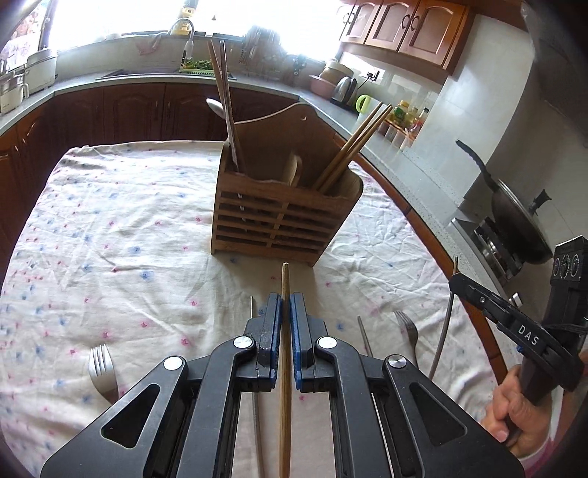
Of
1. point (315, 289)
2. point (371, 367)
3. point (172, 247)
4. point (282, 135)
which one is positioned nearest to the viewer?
point (371, 367)

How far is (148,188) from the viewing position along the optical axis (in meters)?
0.310

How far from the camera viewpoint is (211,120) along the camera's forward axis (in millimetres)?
1046

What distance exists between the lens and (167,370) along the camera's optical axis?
0.184 feet

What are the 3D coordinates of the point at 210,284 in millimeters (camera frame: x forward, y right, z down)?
(240, -80, 48)

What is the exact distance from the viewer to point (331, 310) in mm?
269

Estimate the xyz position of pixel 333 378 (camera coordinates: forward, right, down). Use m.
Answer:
(0.063, 0.016, 0.044)

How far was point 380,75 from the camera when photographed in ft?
3.741

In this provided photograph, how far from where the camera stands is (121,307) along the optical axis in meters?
0.184

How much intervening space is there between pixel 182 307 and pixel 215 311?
0.117ft

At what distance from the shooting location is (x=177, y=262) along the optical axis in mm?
245

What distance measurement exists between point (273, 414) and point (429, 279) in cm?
37.0

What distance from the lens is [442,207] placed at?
0.551m

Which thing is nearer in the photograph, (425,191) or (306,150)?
(306,150)

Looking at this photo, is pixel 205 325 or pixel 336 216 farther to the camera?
pixel 336 216

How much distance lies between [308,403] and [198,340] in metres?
0.125

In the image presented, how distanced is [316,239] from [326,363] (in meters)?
0.208
